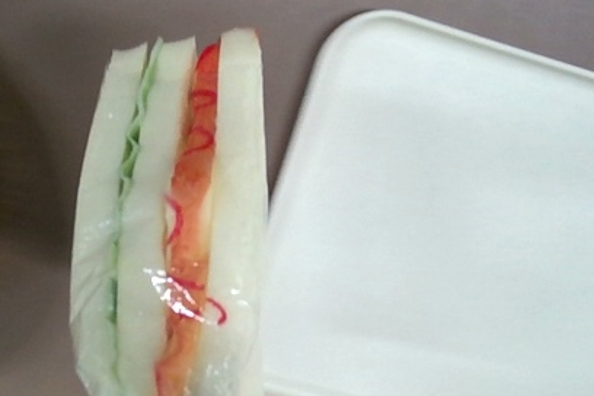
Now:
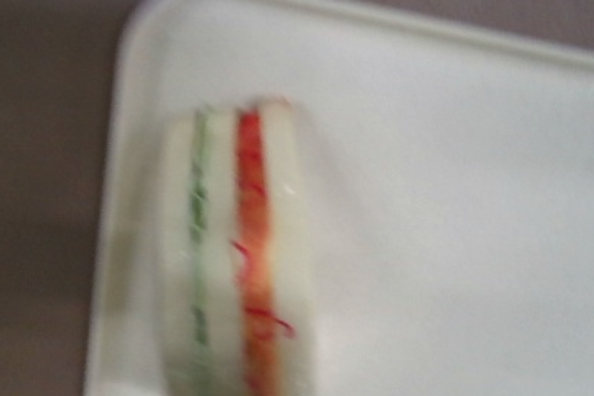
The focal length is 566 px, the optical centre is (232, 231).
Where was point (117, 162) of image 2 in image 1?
[295, 128]
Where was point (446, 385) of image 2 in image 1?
[498, 313]
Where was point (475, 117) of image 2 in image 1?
[546, 119]
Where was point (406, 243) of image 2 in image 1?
[486, 205]
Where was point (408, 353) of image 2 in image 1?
[474, 286]
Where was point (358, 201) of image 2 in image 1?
[457, 171]
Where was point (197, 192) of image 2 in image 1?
moved
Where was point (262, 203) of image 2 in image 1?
moved
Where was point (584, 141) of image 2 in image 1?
out of view
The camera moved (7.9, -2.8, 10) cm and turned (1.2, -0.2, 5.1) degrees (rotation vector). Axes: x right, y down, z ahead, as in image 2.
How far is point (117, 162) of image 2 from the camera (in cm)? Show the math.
Same point in image 1: (295, 128)
Lens distortion: small
Without the rotation = (295, 128) rotated by (-1.2, 0.2, -5.1) degrees = (288, 135)
Disparity in x = 288 − 117 = 171 px
Pixels from centre = 288 − 232 = 56 px
Depth = (focal length × move right − pixels from centre × move ahead) ÷ disparity = (566 × 7.9 − 56 × 10) ÷ 171 = (4471.4 − 560) ÷ 171 = 3911.4 ÷ 171 = 22.9 cm
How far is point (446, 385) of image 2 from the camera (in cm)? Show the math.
Same point in image 1: (498, 313)
Lens distortion: small
Without the rotation = (498, 313) rotated by (-1.2, 0.2, -5.1) degrees = (508, 301)
Disparity in y = 301 − 385 = -84 px
Pixels from centre = 301 − 231 = 70 px
Depth = (focal length × move down − pixels from centre × move ahead) ÷ disparity = (566 × (-2.8) − 70 × 10) ÷ (-84) = (-1584.8 − 700) ÷ (-84) = -2284.8 ÷ (-84) = 27.2 cm
